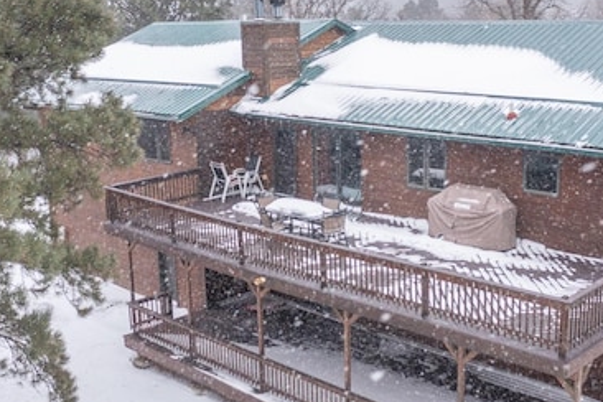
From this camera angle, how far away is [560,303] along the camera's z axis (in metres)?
10.9

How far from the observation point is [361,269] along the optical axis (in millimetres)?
14006

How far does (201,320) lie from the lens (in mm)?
19807

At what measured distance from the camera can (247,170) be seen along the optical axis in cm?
2133

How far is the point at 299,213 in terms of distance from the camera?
1635cm

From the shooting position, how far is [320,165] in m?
20.3

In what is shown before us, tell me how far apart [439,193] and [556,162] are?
272 centimetres

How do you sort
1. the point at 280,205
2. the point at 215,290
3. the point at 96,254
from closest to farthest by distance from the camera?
the point at 96,254 → the point at 280,205 → the point at 215,290

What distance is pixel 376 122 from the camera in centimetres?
1726

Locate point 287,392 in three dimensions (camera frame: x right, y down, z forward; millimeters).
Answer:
(-281, 3929, 16012)

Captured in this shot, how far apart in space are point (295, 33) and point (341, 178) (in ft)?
14.0

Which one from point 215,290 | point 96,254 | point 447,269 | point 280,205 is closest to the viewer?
point 96,254

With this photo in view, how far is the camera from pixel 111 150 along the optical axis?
38.3ft

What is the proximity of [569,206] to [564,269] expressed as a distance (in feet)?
4.97

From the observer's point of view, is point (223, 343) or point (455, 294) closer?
point (455, 294)

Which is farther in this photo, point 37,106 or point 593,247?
point 593,247

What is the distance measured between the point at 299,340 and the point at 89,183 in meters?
8.63

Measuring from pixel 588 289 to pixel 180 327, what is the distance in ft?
33.3

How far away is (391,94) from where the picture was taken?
60.3 ft

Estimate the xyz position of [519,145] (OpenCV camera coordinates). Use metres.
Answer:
(4.20, -1.06, 14.86)

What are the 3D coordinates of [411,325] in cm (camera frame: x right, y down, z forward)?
(183, 207, 1291)

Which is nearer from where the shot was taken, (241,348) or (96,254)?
(96,254)

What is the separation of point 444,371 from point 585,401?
308 centimetres
